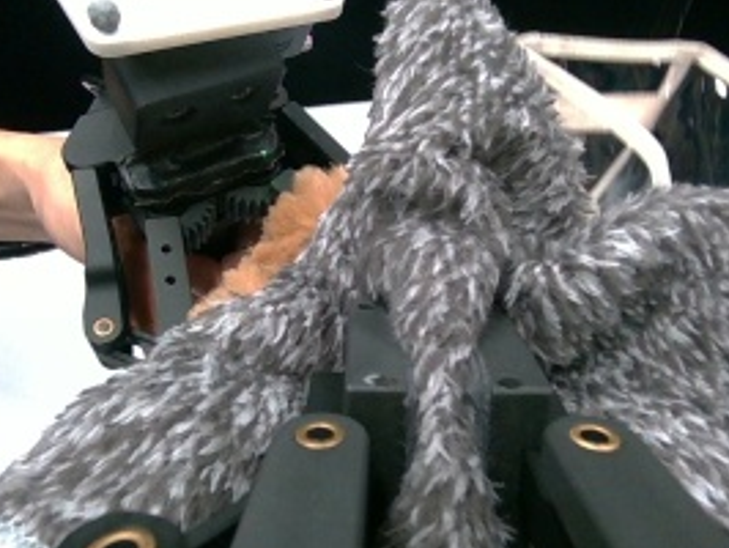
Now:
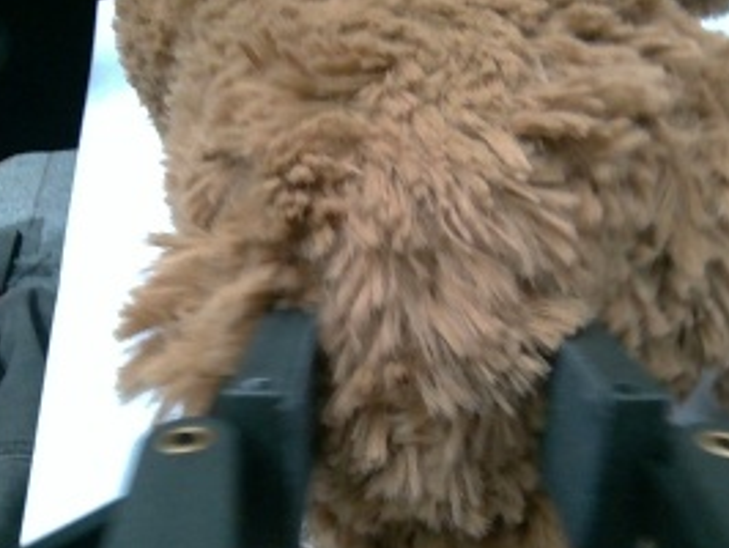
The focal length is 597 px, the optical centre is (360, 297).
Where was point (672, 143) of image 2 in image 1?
hidden
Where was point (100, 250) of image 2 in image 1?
[1, 424]
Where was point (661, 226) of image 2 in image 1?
hidden
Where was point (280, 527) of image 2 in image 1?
on the gripper
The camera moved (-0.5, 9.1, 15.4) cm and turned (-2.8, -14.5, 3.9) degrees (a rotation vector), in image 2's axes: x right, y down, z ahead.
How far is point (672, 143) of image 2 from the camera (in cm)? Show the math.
In image 1: hidden, so can't triangulate
Estimated depth: about 9.0 cm
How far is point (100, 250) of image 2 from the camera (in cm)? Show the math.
In image 1: (1, 424)
Lens distortion: small
Without the rotation = (1, 424) rotated by (2.8, 14.5, -3.9) degrees = (192, 399)
Parallax in y = 399 - 250 = 149 px
Pixels from centre = 399 - 297 = 102 px
Depth = (focal length * move down - pixels from centre * move ahead) / parallax = (597 * 9.1 - 102 * 15.4) / 149 = (5432.7 - 1570.8) / 149 = 3861.9 / 149 = 25.9 cm
